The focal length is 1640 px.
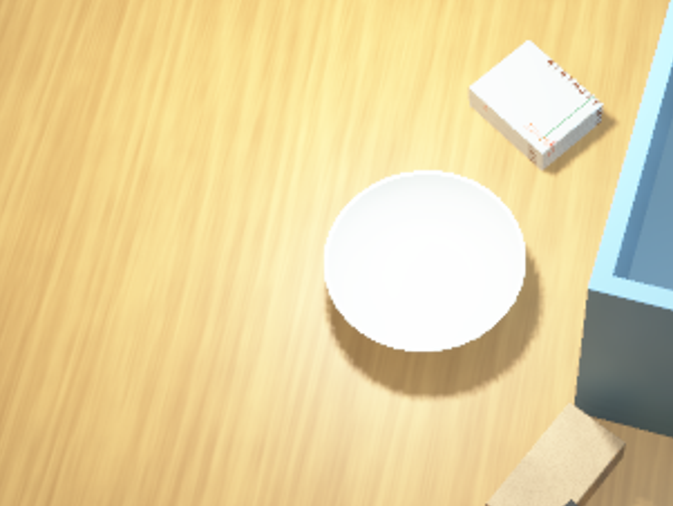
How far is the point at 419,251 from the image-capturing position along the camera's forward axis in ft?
4.382

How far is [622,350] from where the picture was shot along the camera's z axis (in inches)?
44.77

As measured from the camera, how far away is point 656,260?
1.314 metres

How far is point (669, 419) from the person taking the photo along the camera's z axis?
3.999 feet

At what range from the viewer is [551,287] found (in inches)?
51.77

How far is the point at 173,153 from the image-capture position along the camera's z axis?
1.403 m
